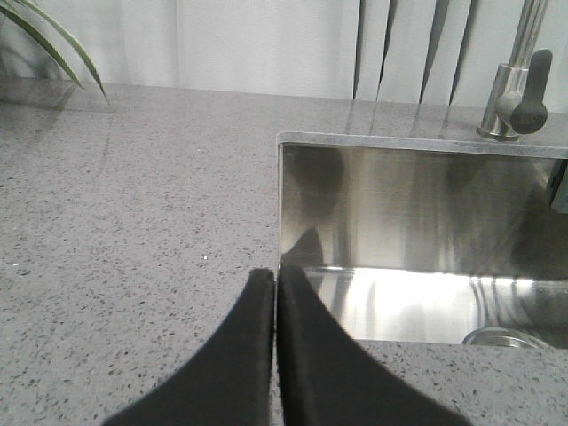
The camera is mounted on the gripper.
Question: Point (142, 270) vs point (65, 371), which is nearer the lens?
Answer: point (65, 371)

Question: Point (142, 340) vs point (366, 265), which is nearer the lens?
Answer: point (142, 340)

Question: Point (311, 216) vs point (72, 170), which is nearer the lens?
Answer: point (72, 170)

Question: How far back from the lens is point (148, 201)? Report lengths in mm. Number only.
Answer: 365

Question: dist point (366, 265) to point (311, 216)? Report lengths in mm. Number only.
Answer: 117

Question: Now find how far point (148, 201) is from point (142, 270). Report lengths in mm. Number only.
Answer: 94

